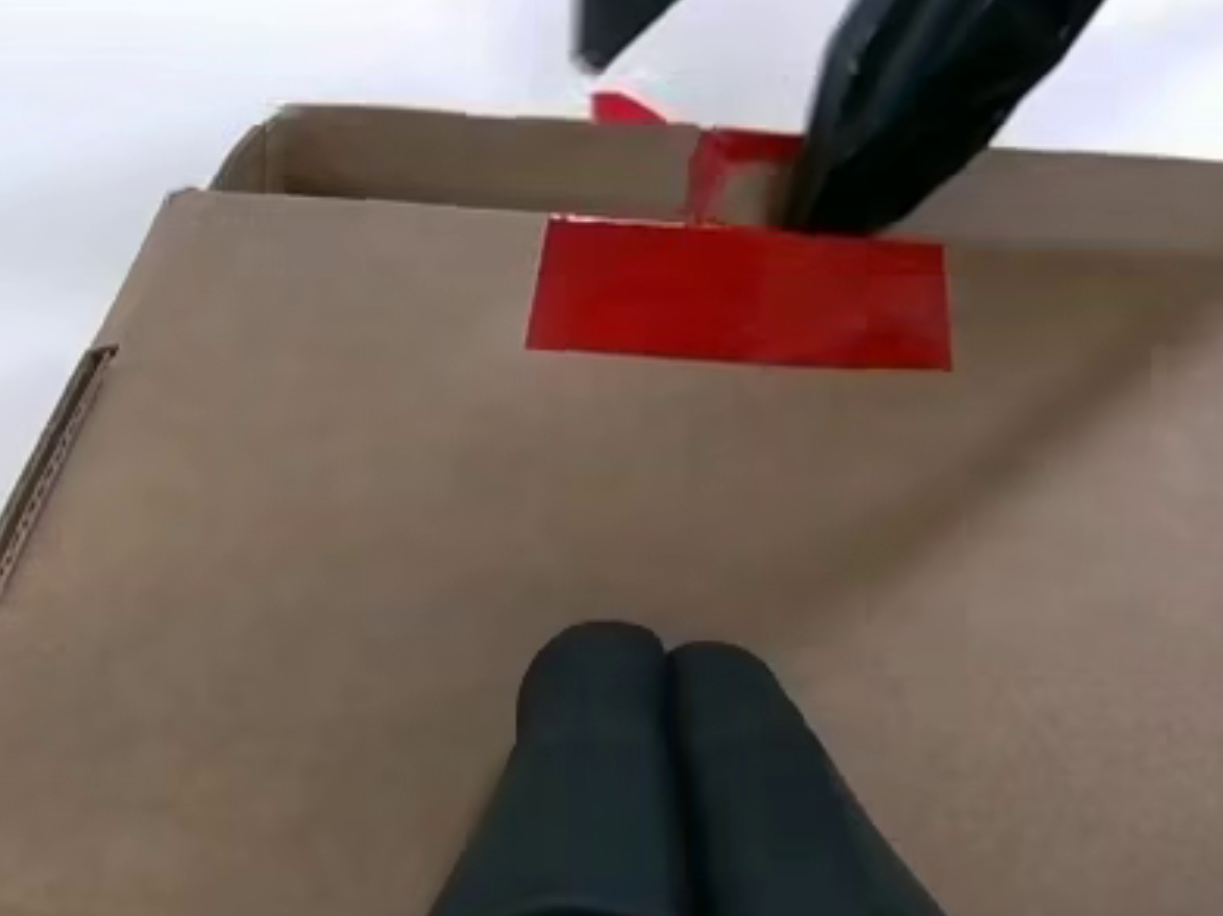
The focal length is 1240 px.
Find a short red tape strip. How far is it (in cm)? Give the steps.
Position in the image: (624, 289)
Edges: (536, 282), (945, 308)
Size in the image = √((945 - 536)² + (308 - 282)²) = 410 px
Physical size ≈ 4.5 cm
Distance = focal length × physical size / size in the image = 1240 × 4.5 / 410 = 13.6 cm
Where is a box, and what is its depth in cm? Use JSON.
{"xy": [1152, 601], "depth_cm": 11.3}
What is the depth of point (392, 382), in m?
0.132
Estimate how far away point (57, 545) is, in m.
0.121
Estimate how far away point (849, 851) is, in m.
0.069
